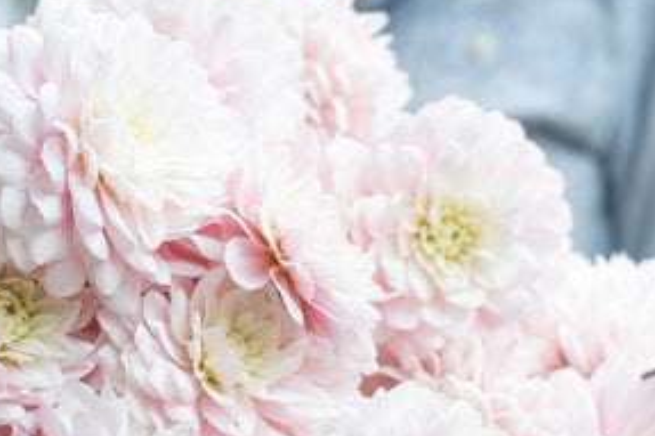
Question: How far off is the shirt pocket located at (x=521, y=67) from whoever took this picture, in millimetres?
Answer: Approx. 1263 millimetres.

